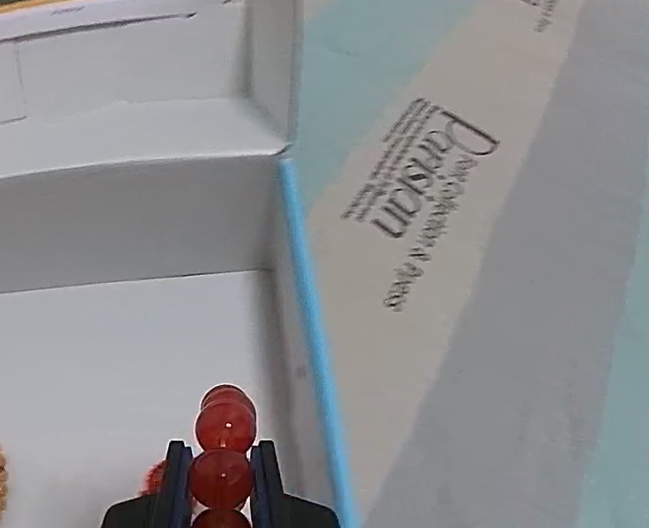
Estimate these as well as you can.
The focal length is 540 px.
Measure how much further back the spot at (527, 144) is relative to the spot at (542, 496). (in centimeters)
Compared with the spot at (542, 496), the spot at (527, 144) is farther from the lens by 21.6 cm.
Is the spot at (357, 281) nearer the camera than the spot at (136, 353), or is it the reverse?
Of the spot at (357, 281) and the spot at (136, 353), the camera is closer to the spot at (136, 353).
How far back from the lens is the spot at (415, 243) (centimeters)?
Looking through the camera, the spot at (415, 243) is about 44.7 cm away.
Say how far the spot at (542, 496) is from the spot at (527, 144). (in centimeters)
The straight-line distance between the spot at (542, 496) and the spot at (527, 144) is 36.7 cm.
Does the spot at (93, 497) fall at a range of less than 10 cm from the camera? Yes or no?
no
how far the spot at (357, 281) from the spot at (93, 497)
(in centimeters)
Between the spot at (357, 281) and the spot at (93, 497), the distance is 24.5 cm.
